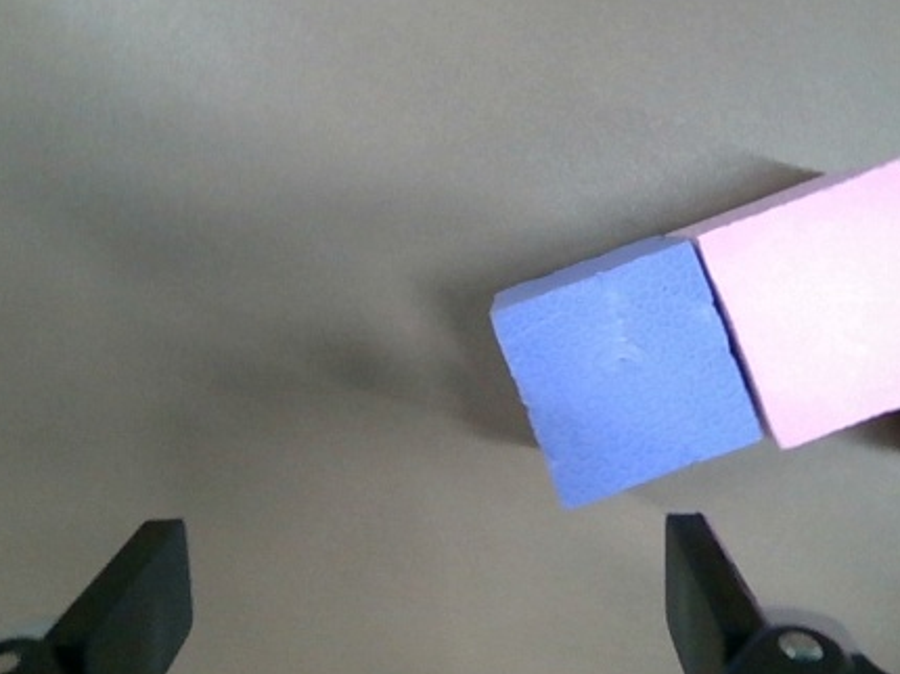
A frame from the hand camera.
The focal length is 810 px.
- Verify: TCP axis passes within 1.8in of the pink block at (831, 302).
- No.
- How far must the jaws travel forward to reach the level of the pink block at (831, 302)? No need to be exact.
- Approximately 0.05m.
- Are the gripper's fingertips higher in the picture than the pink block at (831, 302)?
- No.
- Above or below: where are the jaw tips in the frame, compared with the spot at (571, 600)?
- Above.
